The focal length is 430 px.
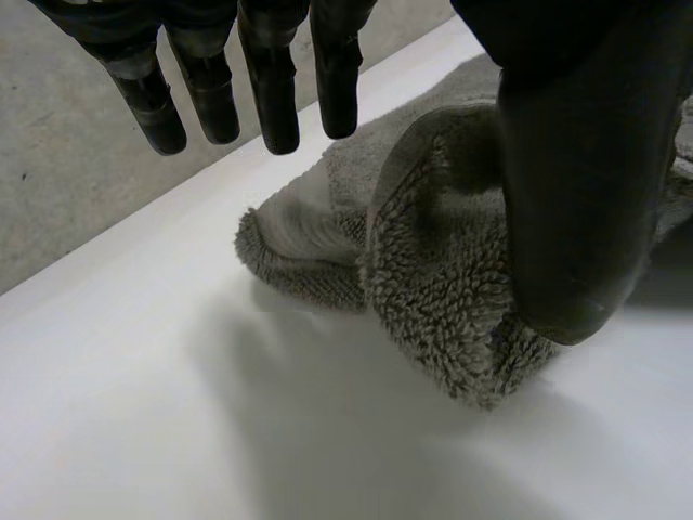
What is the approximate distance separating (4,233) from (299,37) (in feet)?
1.550

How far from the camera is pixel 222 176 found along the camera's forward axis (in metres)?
0.520

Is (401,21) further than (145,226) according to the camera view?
Yes

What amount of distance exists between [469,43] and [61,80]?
52.9cm

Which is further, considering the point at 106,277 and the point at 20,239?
the point at 20,239

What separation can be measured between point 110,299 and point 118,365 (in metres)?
0.107

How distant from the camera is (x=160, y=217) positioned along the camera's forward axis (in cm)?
47.9

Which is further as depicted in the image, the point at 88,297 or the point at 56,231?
the point at 56,231

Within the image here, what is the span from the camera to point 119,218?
22.03 inches

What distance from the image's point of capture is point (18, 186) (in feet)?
1.616

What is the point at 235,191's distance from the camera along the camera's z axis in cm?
43.4

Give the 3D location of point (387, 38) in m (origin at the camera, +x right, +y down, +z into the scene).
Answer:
(0.068, -0.387, 0.726)

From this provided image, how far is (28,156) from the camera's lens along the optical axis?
1.611 ft

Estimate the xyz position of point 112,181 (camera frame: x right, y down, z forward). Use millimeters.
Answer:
(-304, -106, 545)

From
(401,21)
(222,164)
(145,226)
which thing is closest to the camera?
(145,226)

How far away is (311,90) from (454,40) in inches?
9.16

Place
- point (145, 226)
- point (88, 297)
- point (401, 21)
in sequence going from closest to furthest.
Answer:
point (88, 297)
point (145, 226)
point (401, 21)

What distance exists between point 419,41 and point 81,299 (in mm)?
667

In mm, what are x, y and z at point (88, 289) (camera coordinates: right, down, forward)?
(-225, 23, 365)

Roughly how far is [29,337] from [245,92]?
43.0cm

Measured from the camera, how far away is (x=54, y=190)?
512 millimetres

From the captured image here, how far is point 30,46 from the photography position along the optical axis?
469 millimetres

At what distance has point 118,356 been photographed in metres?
0.245
